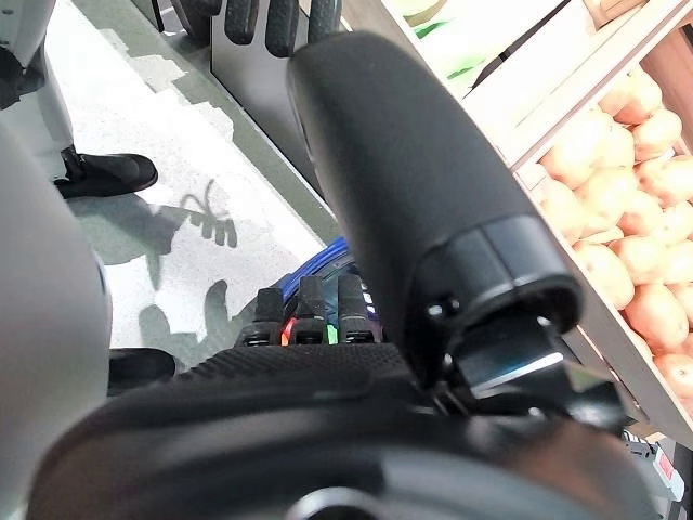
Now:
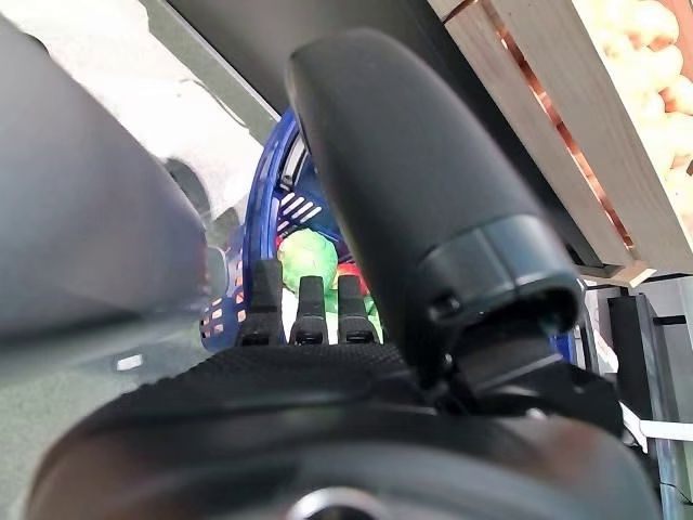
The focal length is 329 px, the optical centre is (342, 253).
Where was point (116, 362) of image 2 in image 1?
hidden
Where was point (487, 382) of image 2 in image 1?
on the gripper
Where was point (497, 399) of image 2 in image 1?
on the gripper
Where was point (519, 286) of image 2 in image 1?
on the gripper
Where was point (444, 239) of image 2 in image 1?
on the gripper
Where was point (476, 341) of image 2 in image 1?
on the gripper
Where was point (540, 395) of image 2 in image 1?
on the gripper
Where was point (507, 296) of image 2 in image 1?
on the gripper
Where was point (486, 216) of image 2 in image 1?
on the gripper
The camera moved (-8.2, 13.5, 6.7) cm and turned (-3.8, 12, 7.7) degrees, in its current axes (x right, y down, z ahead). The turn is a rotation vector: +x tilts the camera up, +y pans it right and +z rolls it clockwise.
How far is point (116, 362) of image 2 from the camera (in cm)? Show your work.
Match in image 1: hidden, so can't triangulate
Depth by eye ≈ 42.4 cm
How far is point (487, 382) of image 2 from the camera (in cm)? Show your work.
Match in image 1: it moves with the camera, so can't triangulate
Depth by eye ≈ 5.6 cm
